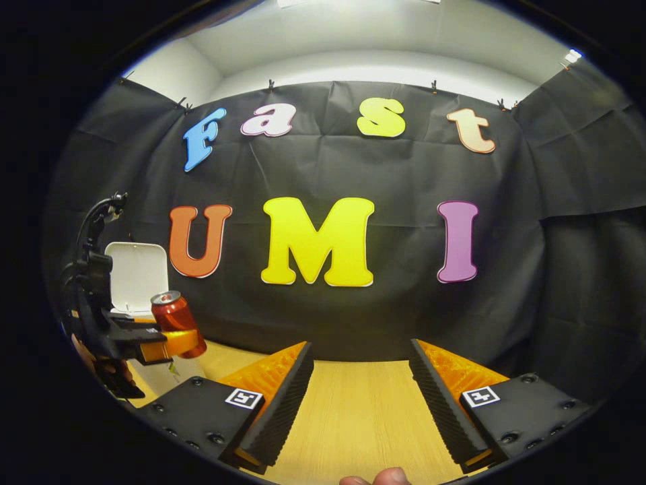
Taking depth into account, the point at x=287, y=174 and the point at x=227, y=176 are 25.8 cm apart.
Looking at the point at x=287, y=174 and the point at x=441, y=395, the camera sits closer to the point at x=441, y=395.
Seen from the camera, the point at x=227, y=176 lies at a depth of 76.8 cm.
